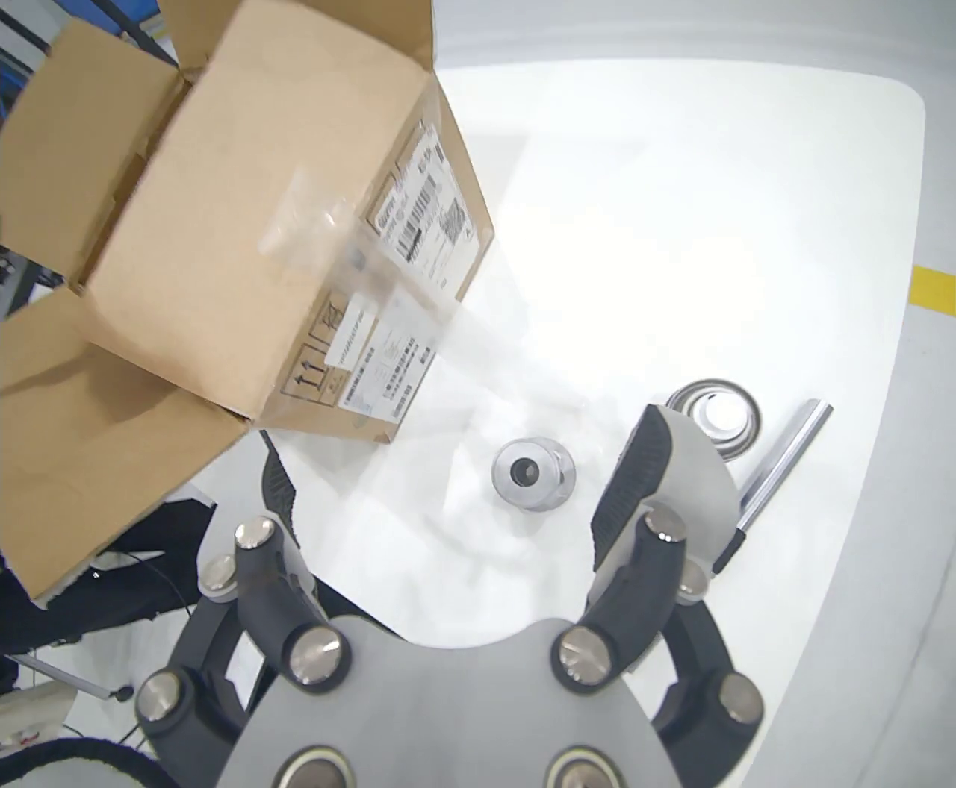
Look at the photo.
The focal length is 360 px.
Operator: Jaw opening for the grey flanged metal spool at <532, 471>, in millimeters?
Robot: Around 49 millimeters, I'd say.
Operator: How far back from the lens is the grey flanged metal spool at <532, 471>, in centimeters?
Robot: 24.5 centimeters.
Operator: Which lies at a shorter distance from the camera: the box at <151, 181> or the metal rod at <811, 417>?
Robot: I'd say the box.
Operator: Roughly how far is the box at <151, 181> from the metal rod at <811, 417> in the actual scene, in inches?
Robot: About 17.4 inches apart.
